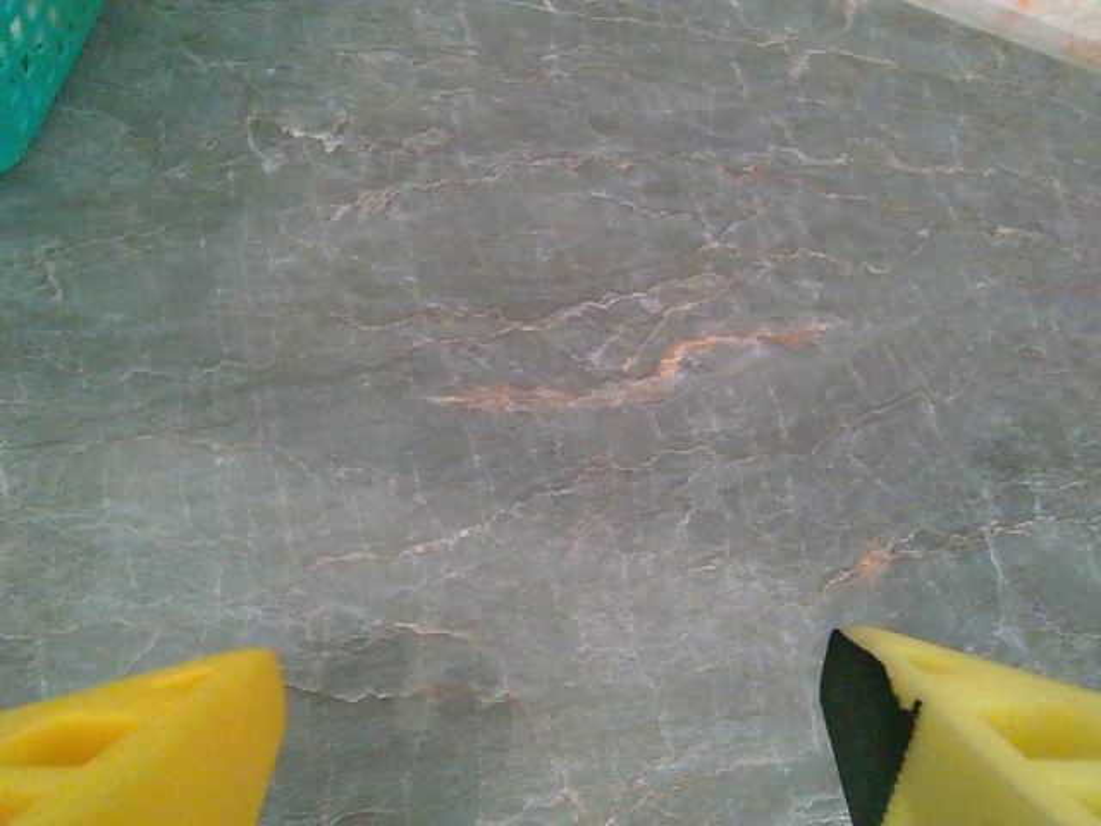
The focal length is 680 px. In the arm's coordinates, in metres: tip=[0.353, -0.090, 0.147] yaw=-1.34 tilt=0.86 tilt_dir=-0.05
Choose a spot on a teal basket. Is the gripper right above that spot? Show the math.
Teal basket: pixel (35, 61)
Spot straight below the gripper: (431, 669)
Offset right in the picture ≈ -0.141 m
Offset up in the picture ≈ 0.186 m
Picture right, in the arm's axes = (cos(yaw), sin(yaw)) = (cos(-1.34), sin(-1.34)) = (0.229, -0.973)
Picture up, in the arm's axes = (-sin(yaw), cos(yaw)) = (0.973, 0.229)
Move = offset right · picture right + offset up · picture up = -0.141 · (0.229, -0.973) + 0.186 · (0.973, 0.229) = (0.149, 0.180) m
Goal = tip + move = (0.353, -0.090) + (0.149, 0.180) = (0.502, 0.090) m
Length of the move = √(0.149² + 0.180²) = 0.234 m
Lined up (within 0.02 m)? 0.234 ≥ 0.02, so no
